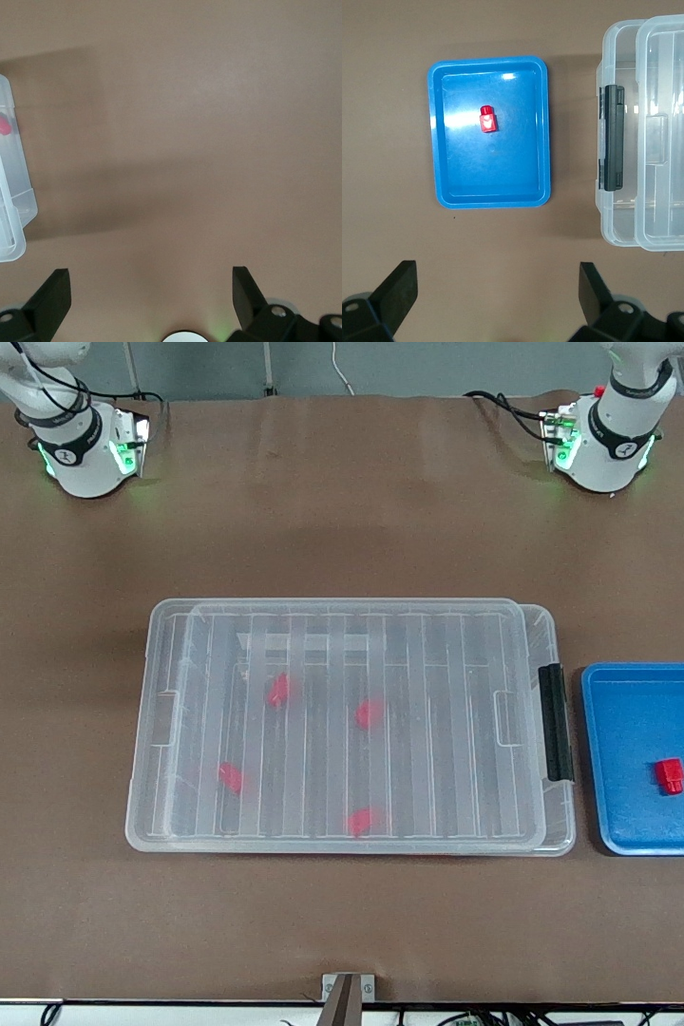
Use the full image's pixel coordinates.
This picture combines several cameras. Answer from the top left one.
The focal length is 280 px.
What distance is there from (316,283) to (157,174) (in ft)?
1.498

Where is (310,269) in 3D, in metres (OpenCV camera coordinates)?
(0.328, 0.231, 0.641)

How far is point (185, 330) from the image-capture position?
0.694 meters

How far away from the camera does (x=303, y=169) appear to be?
0.595 metres

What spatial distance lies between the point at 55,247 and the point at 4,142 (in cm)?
27.6

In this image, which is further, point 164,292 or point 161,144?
point 164,292

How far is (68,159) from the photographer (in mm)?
625

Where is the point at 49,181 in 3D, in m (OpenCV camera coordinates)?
(-0.282, 0.026, 0.638)

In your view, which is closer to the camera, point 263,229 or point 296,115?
point 296,115

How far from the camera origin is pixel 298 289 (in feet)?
2.145

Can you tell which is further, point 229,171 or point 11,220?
point 229,171

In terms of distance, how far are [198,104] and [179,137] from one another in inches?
3.11

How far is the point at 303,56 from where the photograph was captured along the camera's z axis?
0.550m

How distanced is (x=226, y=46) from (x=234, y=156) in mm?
225

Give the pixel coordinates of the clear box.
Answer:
(22, 206)

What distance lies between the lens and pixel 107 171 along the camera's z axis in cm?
62.5

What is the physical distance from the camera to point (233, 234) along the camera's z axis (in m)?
0.634

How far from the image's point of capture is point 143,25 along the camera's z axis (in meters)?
0.558
